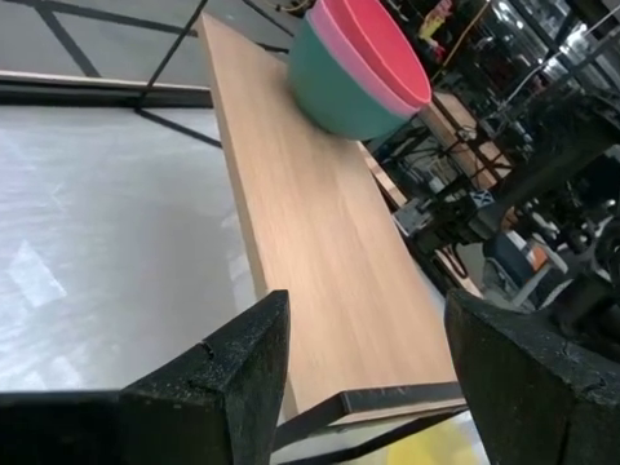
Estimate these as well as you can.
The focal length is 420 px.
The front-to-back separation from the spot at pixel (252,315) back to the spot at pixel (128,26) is 193.0 cm.
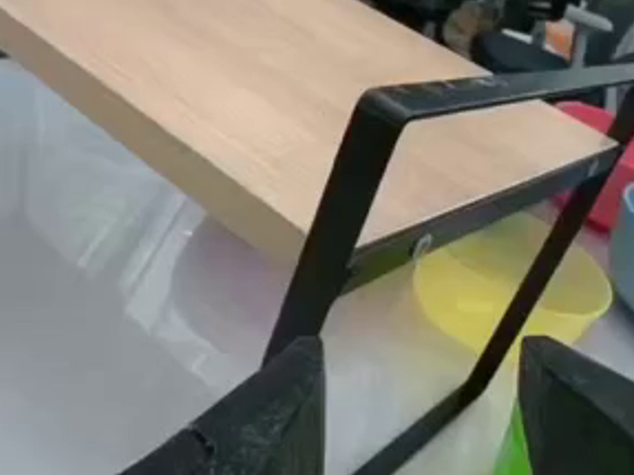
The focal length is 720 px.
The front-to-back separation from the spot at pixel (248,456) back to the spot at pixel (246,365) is 26.8 cm.
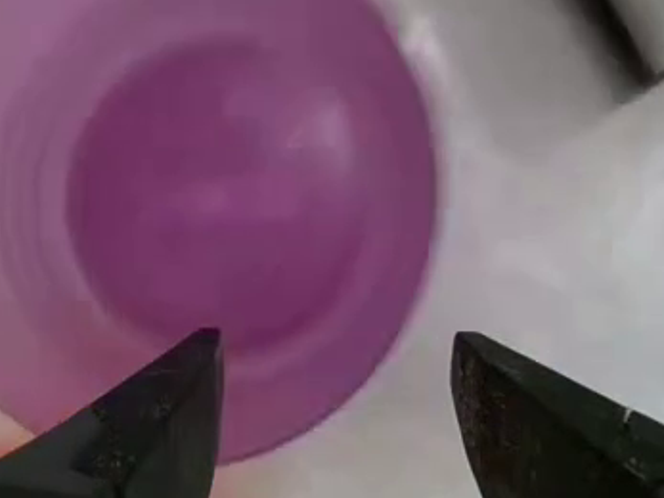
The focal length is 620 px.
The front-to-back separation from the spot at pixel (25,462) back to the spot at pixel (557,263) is 10.9 cm.
